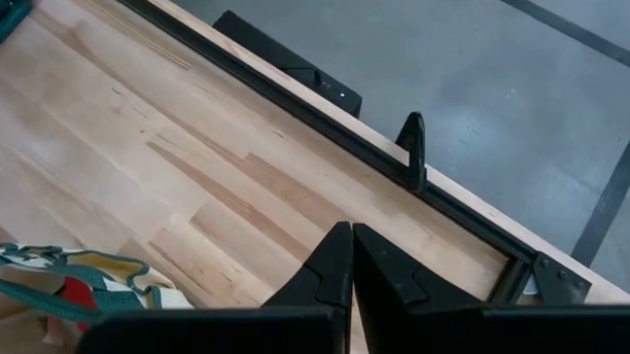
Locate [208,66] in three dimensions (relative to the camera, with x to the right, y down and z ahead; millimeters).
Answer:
(-146, -152, 460)

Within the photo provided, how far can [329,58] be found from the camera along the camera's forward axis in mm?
1430

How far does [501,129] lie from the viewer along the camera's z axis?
131.3cm

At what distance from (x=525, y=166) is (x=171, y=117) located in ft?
4.274

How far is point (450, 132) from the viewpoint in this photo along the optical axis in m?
1.318

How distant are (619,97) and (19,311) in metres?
1.905

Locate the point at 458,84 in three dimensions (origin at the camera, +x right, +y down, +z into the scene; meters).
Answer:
(0.600, -0.385, 1.374)

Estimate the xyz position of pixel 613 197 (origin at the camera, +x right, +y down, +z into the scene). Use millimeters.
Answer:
(1132, 77, 1225)

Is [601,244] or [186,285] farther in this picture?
[601,244]

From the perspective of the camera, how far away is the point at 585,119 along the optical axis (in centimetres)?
131.3

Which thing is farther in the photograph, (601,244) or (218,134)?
(601,244)

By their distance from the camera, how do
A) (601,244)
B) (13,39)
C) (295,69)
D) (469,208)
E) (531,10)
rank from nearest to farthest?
1. (469,208)
2. (13,39)
3. (295,69)
4. (601,244)
5. (531,10)

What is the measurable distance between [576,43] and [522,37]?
0.776ft

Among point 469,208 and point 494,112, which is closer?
point 469,208

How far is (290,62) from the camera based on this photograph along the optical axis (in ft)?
2.825

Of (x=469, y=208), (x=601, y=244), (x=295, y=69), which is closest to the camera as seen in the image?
(x=469, y=208)

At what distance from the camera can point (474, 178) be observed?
1.262 meters

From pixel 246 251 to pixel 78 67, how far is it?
0.352 m

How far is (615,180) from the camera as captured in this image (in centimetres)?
124.2

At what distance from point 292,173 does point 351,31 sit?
1243mm

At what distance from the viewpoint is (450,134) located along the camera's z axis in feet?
4.314

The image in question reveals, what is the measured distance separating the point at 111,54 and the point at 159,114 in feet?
0.405

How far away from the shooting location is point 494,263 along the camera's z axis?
1.225 ft
